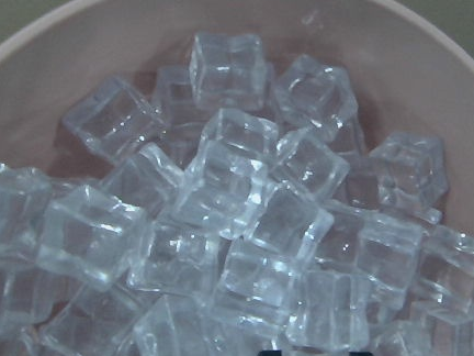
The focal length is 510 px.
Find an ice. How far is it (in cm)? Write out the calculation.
Pixel: (115, 119)
Edge pixels: (86, 145), (144, 97)
Size in the image = sqrt((144 - 86)^2 + (145 - 97)^2) = 75 px
True size: about 2.6 cm
Depth = focal length * true size / size in the image = 510 * 2.6 / 75 = 17.7 cm
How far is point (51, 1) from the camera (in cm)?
22.4
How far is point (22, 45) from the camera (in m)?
0.128
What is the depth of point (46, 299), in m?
0.159
